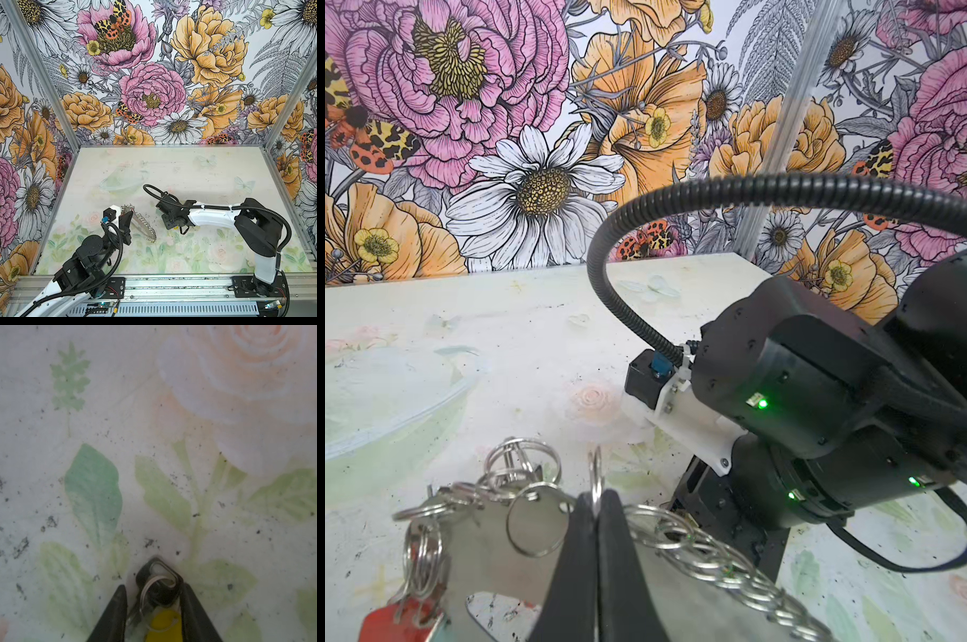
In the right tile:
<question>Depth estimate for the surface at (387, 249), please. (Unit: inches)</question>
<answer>It's about 21.1 in away.</answer>
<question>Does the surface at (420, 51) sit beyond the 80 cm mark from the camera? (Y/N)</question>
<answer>N</answer>
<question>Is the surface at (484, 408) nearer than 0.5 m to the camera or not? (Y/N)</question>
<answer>Y</answer>
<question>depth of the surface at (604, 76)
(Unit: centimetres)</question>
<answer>The depth is 59.8 cm.</answer>
